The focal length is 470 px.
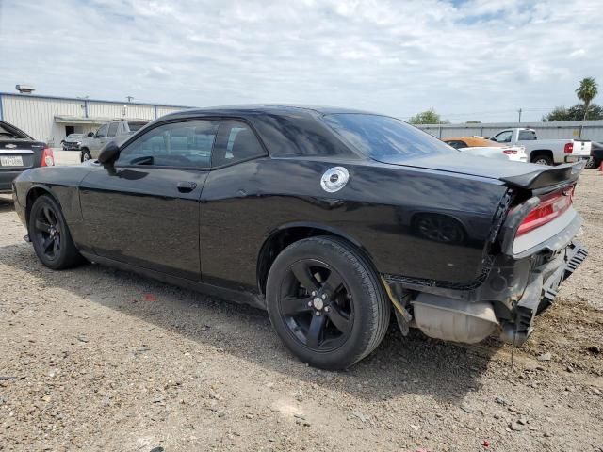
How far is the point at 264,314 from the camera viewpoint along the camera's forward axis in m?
3.62

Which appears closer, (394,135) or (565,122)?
(394,135)

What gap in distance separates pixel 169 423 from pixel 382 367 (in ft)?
4.14

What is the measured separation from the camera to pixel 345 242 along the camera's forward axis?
263 centimetres

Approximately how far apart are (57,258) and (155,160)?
168cm

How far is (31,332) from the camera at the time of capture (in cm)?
323

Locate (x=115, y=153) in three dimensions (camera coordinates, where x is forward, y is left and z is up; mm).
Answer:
(3805, 1511, 585)

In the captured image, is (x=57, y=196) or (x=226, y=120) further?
(x=57, y=196)

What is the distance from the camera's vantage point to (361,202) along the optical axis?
2.50 metres

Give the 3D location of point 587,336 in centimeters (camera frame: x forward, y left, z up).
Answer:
(315, -192, -74)

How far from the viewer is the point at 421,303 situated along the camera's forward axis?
242 centimetres

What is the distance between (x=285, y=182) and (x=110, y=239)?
1.88 meters

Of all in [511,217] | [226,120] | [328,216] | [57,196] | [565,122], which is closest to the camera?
[511,217]

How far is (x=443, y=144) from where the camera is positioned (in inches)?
148

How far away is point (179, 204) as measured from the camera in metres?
3.27

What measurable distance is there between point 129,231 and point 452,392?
260cm

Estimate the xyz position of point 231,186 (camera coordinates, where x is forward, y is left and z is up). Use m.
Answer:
(3.02, 0.45, 0.25)

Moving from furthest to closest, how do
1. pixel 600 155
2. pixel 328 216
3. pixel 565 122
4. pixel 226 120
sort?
pixel 565 122, pixel 600 155, pixel 226 120, pixel 328 216

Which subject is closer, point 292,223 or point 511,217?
point 511,217

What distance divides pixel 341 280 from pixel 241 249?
2.49 feet

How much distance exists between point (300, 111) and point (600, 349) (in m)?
2.45

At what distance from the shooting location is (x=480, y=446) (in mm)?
2121

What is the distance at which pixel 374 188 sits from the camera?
249cm
